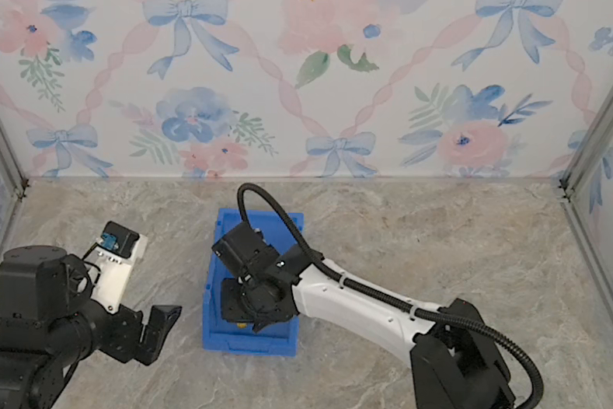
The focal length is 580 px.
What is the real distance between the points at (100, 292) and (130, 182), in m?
0.63
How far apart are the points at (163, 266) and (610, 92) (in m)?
0.89
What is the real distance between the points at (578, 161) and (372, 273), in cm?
50.9
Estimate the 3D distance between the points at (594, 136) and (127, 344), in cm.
100.3
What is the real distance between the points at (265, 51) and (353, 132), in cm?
25.5
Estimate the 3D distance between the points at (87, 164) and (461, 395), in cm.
92.1
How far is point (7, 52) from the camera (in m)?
1.02
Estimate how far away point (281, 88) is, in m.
1.09
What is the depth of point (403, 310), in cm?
62.0
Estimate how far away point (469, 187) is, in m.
1.22
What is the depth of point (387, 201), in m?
1.19
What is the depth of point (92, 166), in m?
1.24
